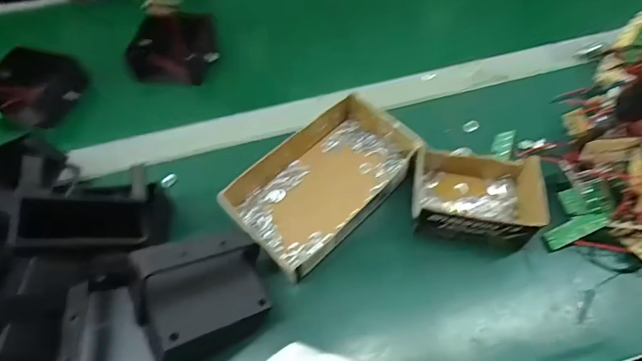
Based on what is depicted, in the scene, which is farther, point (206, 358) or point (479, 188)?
point (479, 188)

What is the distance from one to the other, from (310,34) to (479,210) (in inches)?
20.01

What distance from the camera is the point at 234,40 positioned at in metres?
0.721

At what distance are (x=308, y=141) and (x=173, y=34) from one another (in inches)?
8.91

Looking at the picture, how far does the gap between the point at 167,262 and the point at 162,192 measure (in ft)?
0.355

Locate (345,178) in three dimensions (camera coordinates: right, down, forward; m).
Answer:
(0.026, -0.003, 0.427)

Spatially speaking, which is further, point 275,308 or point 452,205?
point 452,205

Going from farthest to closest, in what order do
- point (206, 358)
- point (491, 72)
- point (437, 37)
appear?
1. point (437, 37)
2. point (491, 72)
3. point (206, 358)

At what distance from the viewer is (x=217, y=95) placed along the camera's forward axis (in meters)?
0.721

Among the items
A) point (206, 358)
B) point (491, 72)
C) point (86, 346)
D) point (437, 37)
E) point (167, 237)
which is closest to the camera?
point (86, 346)

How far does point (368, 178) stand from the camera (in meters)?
0.427

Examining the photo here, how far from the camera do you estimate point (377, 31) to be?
0.760m

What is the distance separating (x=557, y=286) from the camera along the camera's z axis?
0.355 meters

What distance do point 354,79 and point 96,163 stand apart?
506 mm

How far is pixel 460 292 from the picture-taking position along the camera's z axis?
14.04 inches

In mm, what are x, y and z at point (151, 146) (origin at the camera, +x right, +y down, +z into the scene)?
(-189, -38, 460)

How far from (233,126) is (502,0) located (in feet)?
1.533

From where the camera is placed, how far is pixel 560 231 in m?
0.369

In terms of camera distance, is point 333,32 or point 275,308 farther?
point 333,32

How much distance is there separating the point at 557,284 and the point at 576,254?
0.120ft

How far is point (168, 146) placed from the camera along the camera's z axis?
47.4 centimetres

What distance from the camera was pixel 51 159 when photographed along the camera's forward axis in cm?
38.8

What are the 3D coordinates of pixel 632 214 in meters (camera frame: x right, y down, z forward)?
(0.276, 0.031, 0.365)
